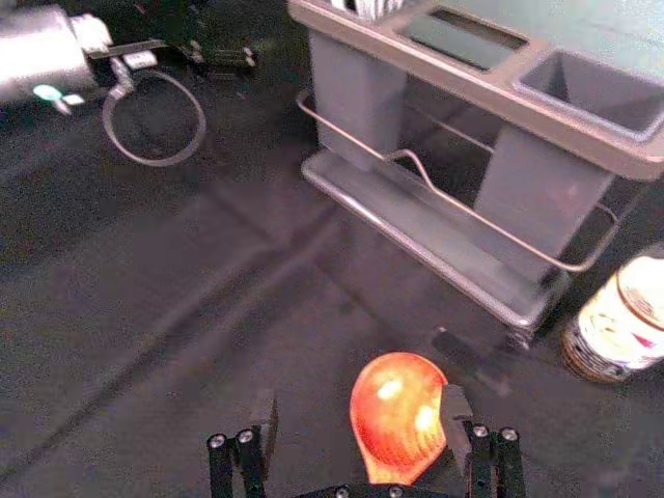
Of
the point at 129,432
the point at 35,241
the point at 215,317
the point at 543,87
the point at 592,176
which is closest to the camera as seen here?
the point at 592,176

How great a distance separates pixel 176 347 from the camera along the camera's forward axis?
304mm

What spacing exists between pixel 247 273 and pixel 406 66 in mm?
199

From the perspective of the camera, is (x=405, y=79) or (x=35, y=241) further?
(x=35, y=241)

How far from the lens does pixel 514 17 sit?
0.71m

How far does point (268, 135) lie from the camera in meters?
0.43

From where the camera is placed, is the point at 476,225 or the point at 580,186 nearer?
the point at 580,186

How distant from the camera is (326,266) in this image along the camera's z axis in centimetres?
33.8

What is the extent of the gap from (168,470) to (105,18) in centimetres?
35.6

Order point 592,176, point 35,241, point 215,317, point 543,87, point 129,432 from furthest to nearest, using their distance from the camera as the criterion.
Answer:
point 35,241 > point 215,317 > point 129,432 > point 543,87 > point 592,176

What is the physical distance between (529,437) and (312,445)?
5.41 inches

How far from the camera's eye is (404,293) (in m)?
0.32

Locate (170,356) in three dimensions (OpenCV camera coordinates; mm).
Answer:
(-119, 79, 301)

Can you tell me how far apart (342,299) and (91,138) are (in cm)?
33.6

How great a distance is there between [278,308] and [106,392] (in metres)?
0.14

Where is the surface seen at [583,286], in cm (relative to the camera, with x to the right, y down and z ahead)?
(19.4, 2.8, 31.1)

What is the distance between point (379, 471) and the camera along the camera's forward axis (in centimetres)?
23.3

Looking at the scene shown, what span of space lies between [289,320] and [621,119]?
0.24 meters

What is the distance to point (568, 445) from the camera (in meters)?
0.25

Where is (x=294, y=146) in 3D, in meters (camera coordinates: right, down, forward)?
(-0.038, -0.106, 0.419)

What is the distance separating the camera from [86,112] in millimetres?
467

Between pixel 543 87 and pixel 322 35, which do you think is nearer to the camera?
pixel 543 87

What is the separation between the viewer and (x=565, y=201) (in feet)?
0.71
